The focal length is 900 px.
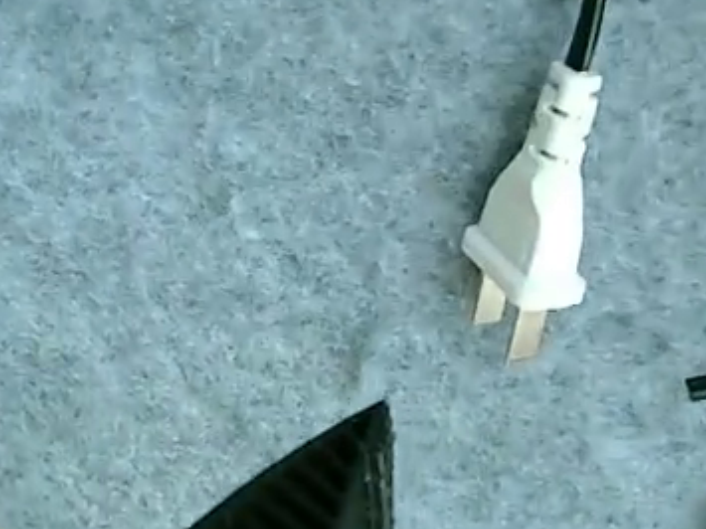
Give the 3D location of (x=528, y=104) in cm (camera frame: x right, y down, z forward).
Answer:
(3.1, -2.8, 15.8)

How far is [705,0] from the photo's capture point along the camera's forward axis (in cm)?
14.4

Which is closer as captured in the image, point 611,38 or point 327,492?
point 327,492

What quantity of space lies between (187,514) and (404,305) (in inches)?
3.22

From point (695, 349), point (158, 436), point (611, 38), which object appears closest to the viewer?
point (611, 38)

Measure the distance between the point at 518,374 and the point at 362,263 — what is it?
4.0cm

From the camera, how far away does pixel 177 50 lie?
0.547 ft

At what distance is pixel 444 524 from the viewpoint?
20.6cm

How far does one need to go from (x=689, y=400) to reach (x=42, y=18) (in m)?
0.14

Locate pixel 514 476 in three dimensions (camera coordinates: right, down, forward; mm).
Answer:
(36, 47, 195)

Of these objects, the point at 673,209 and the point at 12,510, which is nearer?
the point at 673,209

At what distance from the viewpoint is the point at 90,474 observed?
219 mm

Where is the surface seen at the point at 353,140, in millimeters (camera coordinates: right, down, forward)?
(0, -23, 168)

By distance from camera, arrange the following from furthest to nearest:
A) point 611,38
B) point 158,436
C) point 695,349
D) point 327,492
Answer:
point 158,436, point 695,349, point 611,38, point 327,492

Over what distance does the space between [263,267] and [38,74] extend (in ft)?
0.18

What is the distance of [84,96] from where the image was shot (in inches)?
6.87

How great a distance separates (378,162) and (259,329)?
0.05 metres

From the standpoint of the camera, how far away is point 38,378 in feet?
0.68

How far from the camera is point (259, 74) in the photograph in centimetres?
16.6

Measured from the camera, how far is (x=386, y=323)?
0.18 metres

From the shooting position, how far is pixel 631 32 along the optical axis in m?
0.15

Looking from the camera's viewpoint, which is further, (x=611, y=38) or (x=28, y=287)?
(x=28, y=287)

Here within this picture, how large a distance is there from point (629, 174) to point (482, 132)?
2.8cm
